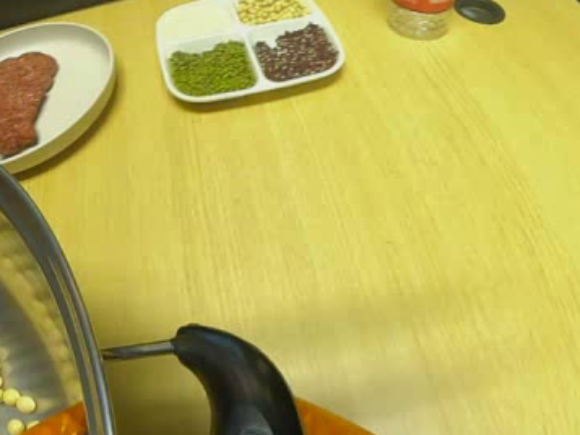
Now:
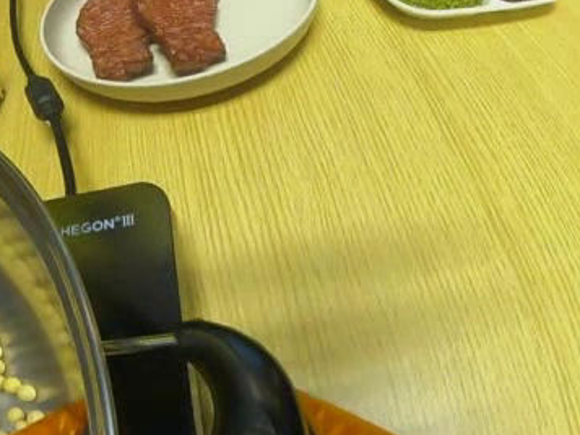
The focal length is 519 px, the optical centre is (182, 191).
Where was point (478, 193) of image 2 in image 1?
[181, 258]
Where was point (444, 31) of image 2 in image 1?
[216, 113]
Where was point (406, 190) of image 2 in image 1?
[126, 253]
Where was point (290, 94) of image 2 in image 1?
[73, 176]
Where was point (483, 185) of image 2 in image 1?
[188, 251]
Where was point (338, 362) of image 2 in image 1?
hidden
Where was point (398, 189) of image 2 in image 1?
[121, 252]
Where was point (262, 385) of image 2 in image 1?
on the gripper
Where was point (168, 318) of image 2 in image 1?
out of view
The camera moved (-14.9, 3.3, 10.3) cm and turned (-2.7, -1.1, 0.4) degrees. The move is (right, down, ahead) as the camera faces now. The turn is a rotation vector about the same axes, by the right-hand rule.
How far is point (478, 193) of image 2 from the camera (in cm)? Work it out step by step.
Same point in image 1: (181, 258)
Lens distortion: too large to triangulate
Estimated depth ≈ 24.1 cm
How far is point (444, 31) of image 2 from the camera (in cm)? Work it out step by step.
Same point in image 1: (216, 113)
Lens distortion: too large to triangulate
Estimated depth ≈ 31.4 cm
